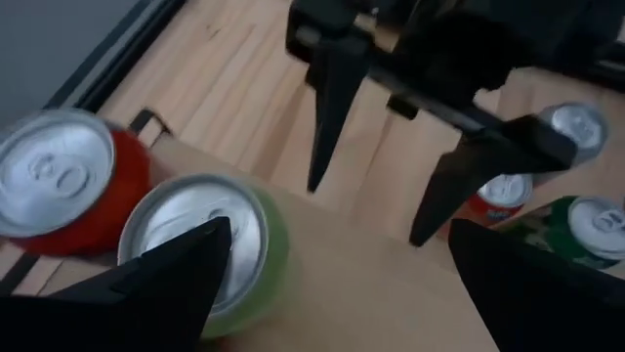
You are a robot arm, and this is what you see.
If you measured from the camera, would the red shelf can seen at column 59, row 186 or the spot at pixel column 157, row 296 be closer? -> The spot at pixel column 157, row 296 is closer.
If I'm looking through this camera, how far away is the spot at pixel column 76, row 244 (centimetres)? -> Close to 12.4 centimetres.
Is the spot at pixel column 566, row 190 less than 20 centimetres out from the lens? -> No.
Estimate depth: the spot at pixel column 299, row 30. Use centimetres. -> About 17.9 centimetres.
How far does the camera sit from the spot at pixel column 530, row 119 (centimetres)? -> The camera is 17.8 centimetres from the spot at pixel column 530, row 119.
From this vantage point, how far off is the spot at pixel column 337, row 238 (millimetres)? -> Somewhere near 234 millimetres.
